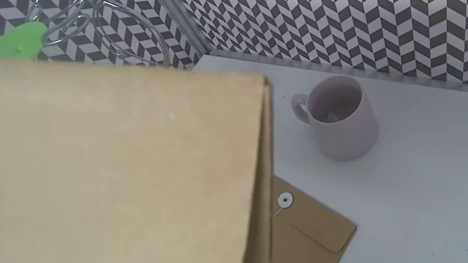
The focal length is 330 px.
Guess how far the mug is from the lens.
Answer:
55.4 cm.
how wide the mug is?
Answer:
9.0 cm.
